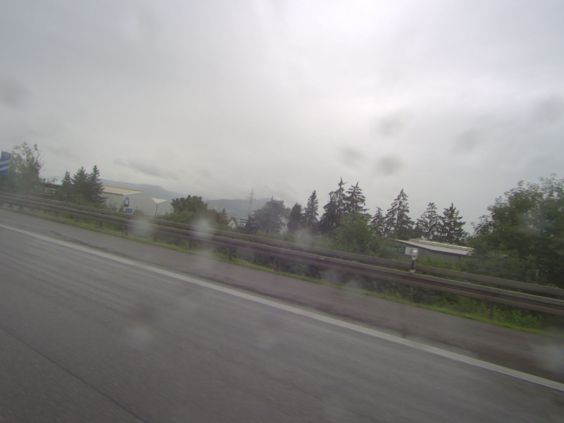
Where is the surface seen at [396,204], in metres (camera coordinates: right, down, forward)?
(24.18, -1.33, 73.35)

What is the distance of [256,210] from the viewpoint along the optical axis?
2480 inches

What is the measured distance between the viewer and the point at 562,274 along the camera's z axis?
13.1 m

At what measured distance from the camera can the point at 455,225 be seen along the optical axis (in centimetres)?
7203

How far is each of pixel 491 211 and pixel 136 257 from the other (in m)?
13.8

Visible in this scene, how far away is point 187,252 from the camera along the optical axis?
40.4 ft

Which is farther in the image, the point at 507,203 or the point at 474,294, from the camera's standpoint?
the point at 507,203

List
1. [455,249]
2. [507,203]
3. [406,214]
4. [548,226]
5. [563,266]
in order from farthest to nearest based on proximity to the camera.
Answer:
[406,214] > [455,249] > [507,203] > [548,226] > [563,266]

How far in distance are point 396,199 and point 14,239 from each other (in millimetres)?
63843

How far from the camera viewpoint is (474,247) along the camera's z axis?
16641 millimetres

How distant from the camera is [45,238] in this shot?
35.9 ft

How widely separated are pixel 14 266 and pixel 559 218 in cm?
1586

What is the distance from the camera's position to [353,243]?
14695 mm

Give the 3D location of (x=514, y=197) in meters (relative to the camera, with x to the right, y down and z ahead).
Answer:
(9.34, -0.55, 13.87)

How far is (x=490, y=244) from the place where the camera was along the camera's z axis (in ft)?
47.7

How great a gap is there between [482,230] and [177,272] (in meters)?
14.7

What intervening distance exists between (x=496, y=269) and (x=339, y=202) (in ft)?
187

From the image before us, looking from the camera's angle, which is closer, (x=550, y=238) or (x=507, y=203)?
(x=550, y=238)

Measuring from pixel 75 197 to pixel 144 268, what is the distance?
21.1 metres

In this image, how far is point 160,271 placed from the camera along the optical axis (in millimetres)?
7956

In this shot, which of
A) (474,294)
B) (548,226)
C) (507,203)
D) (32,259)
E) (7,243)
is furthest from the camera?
(7,243)

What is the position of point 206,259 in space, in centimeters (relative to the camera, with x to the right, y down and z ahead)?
(-240, 147, 1101)
